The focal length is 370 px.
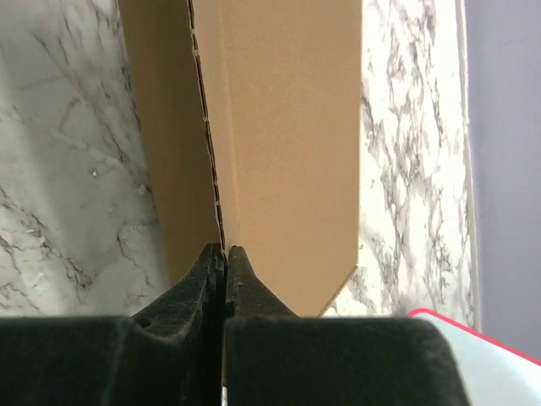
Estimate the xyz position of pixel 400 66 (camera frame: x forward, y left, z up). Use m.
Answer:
(0.478, -0.163, 0.173)

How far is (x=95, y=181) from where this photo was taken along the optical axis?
0.253m

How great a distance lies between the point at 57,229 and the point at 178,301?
0.199 m

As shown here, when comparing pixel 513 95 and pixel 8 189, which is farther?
pixel 513 95

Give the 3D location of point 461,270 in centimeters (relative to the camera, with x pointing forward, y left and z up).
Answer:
(66.1, -33.0, -11.7)

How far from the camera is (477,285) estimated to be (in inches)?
28.40

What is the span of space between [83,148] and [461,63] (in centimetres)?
56.7

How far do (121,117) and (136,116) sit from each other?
1.2cm

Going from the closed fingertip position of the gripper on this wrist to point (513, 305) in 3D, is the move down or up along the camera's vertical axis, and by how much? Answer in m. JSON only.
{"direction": "down", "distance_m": 0.168}

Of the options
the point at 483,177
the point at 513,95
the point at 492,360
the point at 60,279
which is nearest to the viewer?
the point at 60,279

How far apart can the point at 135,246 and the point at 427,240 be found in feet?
1.466

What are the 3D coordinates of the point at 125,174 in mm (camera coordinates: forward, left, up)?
(266, 109, 21)

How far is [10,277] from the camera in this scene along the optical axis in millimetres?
223

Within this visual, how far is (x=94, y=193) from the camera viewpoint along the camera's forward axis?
253 mm

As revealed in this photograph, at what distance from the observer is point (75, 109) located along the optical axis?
23.9 centimetres

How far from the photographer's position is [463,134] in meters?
0.609

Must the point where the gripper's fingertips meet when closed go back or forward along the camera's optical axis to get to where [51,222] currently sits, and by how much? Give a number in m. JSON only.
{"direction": "forward", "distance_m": 0.088}

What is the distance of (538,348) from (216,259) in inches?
31.49

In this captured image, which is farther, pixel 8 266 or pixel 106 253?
pixel 106 253

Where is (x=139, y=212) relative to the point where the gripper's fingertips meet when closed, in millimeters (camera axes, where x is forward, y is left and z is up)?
(128, 84, 12)

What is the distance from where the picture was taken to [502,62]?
1.879 ft

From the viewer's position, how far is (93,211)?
25.4cm

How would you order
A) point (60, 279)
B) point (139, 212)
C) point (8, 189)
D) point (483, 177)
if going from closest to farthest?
point (8, 189)
point (60, 279)
point (139, 212)
point (483, 177)

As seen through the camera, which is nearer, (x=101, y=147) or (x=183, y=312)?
(x=183, y=312)

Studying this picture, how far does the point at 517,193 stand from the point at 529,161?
5.5 centimetres

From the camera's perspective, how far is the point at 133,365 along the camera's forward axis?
34 mm

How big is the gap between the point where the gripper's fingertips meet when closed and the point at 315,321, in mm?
118
